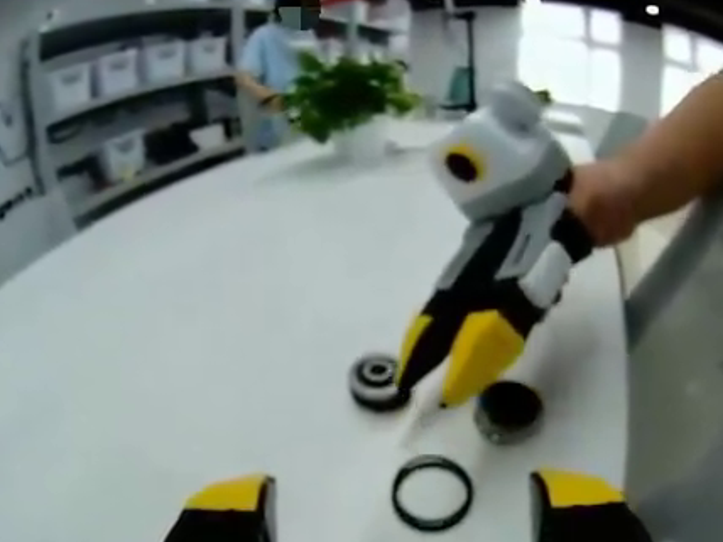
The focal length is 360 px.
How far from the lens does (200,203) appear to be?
775 mm

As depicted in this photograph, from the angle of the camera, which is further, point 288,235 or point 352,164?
point 352,164

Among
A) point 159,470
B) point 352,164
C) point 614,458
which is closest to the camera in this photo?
point 614,458

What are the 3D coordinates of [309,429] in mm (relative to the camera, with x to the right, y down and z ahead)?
(-35, 103, 216)

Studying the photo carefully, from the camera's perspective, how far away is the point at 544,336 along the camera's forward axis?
0.891ft

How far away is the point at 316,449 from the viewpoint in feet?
0.662

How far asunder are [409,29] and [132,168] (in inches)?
155.82

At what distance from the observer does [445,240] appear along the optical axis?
45.0 cm

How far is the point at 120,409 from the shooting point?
0.237 m

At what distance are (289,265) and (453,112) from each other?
219.8cm

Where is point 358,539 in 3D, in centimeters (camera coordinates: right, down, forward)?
(-0.5, 13.8, 14.7)

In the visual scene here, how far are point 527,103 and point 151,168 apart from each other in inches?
96.09

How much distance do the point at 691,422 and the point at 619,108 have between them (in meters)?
5.070

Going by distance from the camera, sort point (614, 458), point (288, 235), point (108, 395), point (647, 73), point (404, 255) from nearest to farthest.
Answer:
1. point (614, 458)
2. point (108, 395)
3. point (404, 255)
4. point (288, 235)
5. point (647, 73)

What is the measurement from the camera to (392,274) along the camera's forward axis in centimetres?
38.5

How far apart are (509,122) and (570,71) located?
5068 mm

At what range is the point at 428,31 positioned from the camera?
424.7cm

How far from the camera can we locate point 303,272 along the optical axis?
0.408 metres

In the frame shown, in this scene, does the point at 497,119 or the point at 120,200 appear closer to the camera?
the point at 497,119

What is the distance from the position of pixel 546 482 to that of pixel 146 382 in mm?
309

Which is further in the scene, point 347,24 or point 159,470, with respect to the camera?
point 347,24

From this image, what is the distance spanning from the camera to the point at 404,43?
407.0cm

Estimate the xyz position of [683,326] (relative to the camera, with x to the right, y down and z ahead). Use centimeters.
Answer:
(28.4, 4.0, 21.9)
